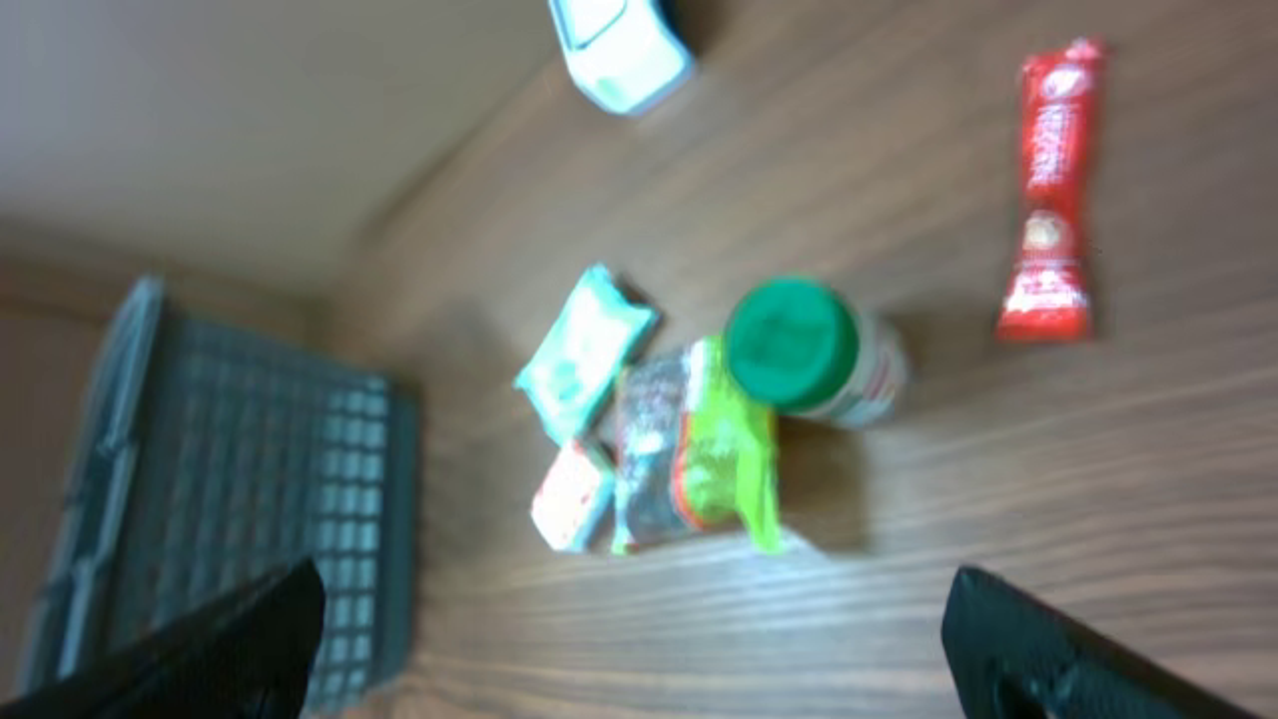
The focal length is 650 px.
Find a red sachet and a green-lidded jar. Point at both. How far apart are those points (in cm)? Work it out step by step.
Red sachet: pixel (1045, 316), depth ≈ 30.1 cm
Green-lidded jar: pixel (819, 362), depth ≈ 29.9 cm
Difference across the image ≈ 10.9 cm
Depth difference = 30.1 − 29.9 = 0.2 cm
Total distance = √(difference across the image² + depth difference²) = √(10.9² + 0.2²) = 10.9 cm
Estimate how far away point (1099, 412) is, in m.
0.290
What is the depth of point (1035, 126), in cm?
32.4
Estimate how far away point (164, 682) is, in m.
0.064
